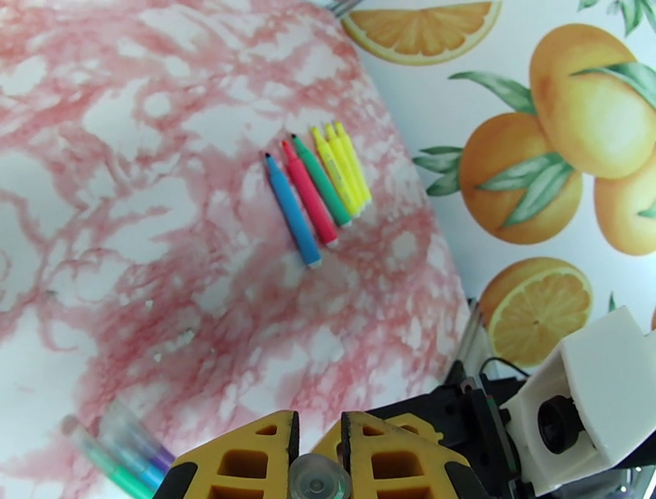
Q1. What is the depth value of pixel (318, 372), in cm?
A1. 32.1cm

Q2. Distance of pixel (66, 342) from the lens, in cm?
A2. 16.5cm

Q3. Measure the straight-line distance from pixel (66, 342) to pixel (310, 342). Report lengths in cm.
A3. 21.8cm

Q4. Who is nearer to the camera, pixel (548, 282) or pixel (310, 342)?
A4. Pixel (310, 342)

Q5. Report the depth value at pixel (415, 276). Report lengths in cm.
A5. 51.5cm

